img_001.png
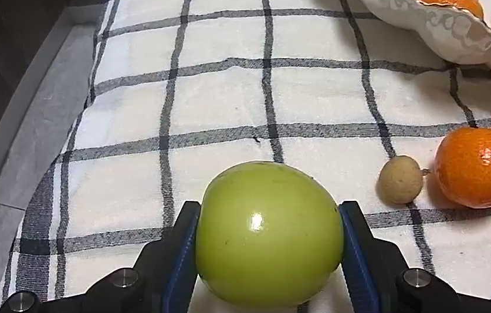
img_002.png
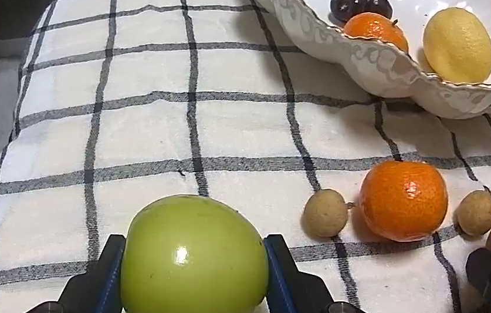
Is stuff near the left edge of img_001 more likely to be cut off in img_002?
yes
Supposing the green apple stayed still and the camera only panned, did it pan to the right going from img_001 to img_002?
yes
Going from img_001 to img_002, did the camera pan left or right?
right
